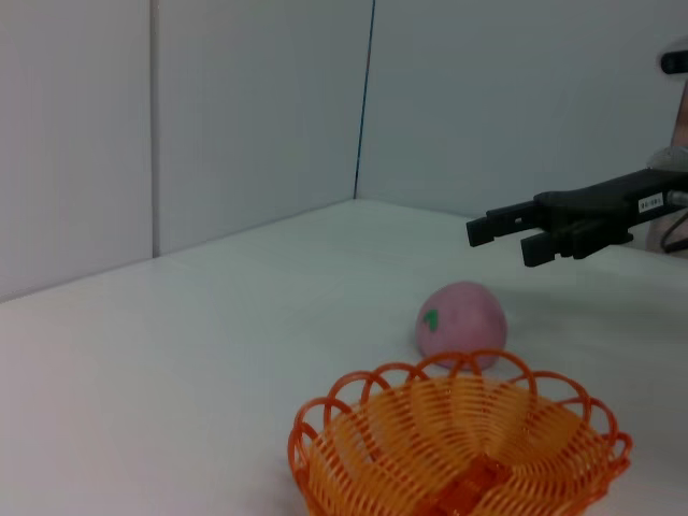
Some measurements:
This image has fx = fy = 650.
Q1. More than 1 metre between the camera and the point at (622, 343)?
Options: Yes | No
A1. No

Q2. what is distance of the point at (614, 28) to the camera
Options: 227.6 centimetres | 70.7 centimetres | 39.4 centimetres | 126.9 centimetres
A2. 70.7 centimetres

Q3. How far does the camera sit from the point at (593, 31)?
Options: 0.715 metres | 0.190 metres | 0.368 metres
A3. 0.715 metres

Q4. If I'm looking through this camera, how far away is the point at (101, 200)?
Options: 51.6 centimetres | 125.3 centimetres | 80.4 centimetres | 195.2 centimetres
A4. 51.6 centimetres

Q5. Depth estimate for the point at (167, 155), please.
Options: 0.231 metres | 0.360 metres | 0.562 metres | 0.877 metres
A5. 0.562 metres

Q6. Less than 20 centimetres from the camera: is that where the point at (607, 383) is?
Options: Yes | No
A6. No

